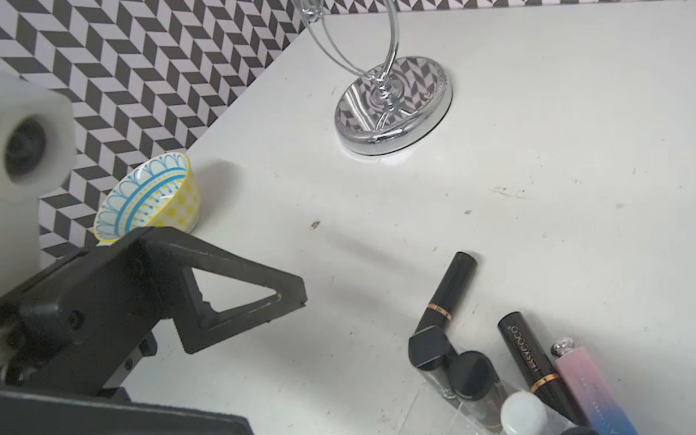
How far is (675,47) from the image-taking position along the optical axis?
1.111ft

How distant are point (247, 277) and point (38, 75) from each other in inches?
19.48

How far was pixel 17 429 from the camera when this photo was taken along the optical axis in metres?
0.124

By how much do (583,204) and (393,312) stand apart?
17.8cm

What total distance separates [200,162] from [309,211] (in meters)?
0.250

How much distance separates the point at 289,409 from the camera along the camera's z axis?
0.297 metres

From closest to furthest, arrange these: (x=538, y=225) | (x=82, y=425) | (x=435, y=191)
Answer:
(x=82, y=425)
(x=538, y=225)
(x=435, y=191)

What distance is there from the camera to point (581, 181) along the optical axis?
29.7 centimetres

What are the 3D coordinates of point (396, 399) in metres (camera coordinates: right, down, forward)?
(0.036, 0.123, 0.261)

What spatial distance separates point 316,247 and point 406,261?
0.103m

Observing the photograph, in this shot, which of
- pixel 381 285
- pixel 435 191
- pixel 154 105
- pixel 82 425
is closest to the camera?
pixel 82 425

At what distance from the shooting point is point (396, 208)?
375mm

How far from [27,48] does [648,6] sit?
28.21 inches

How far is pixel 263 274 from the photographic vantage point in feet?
0.688

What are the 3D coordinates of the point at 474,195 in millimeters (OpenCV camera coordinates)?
(120, -19, 340)

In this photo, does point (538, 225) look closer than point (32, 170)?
No

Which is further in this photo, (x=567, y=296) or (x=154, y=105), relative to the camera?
(x=154, y=105)

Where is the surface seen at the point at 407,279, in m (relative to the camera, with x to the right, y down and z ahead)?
(0.053, 0.051, 0.318)

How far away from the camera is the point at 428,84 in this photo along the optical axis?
451 mm

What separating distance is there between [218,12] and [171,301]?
1.894 ft

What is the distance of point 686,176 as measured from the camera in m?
0.256

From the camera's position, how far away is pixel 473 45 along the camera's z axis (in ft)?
1.613

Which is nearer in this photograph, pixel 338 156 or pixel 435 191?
pixel 435 191
